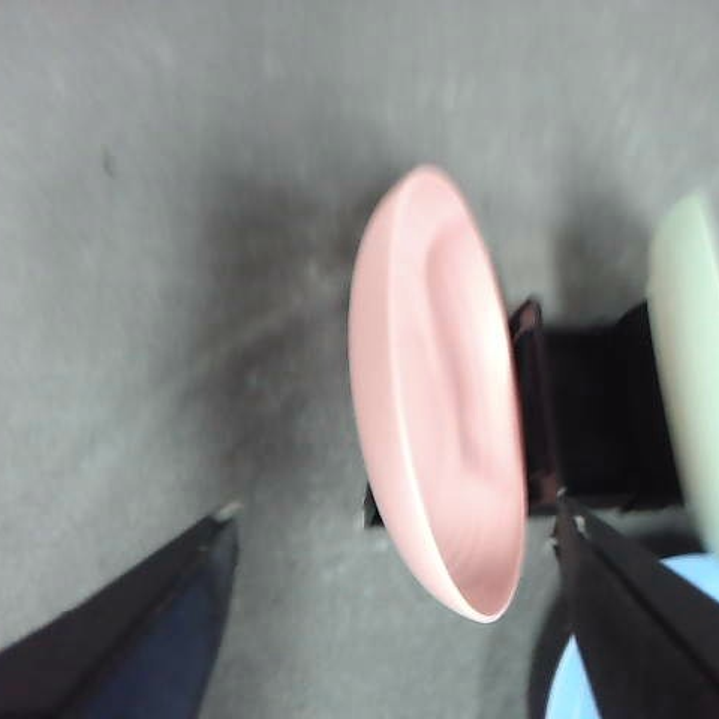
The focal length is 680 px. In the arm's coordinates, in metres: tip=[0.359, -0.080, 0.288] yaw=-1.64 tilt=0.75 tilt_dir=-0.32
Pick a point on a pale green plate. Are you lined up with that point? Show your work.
Pale green plate: pixel (713, 393)
Spot straight below the gripper: (294, 590)
Error right in the image ≈ 0.146 m
Error up in the image ≈ 0.066 m
Image right, in the arm's axes = (cos(yaw), sin(yaw)) = (cos(-1.64), sin(-1.64)) = (-0.069, -0.998)
Image up, in the arm's axes = (-sin(yaw), cos(yaw)) = (0.998, -0.069)
Move = error right · image right + error up · image up = 0.146 · (-0.069, -0.998) + 0.066 · (0.998, -0.069) = (0.056, -0.150) m
Target = tip + move = (0.359, -0.080) + (0.056, -0.150) = (0.415, -0.230) m
Length of the move = √(0.056² + (-0.150)²) = 0.160 m
Lined up (within 0.02 m)? 0.160 ≥ 0.02, so no
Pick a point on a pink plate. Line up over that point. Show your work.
Pink plate: pixel (436, 393)
Spot straight below the gripper: (294, 590)
Error right in the image ≈ 0.067 m
Error up in the image ≈ 0.099 m
Image right, in the arm's axes = (cos(yaw), sin(yaw)) = (cos(-1.64), sin(-1.64)) = (-0.069, -0.998)
Image up, in the arm's axes = (-sin(yaw), cos(yaw)) = (0.998, -0.069)
Move = error right · image right + error up · image up = 0.067 · (-0.069, -0.998) + 0.099 · (0.998, -0.069) = (0.094, -0.074) m
Target = tip + move = (0.359, -0.080) + (0.094, -0.074) = (0.453, -0.154) m
Length of the move = √(0.094² + (-0.074)²) = 0.120 m
Already lined up (within 0.02 m)? 0.120 ≥ 0.02, so no
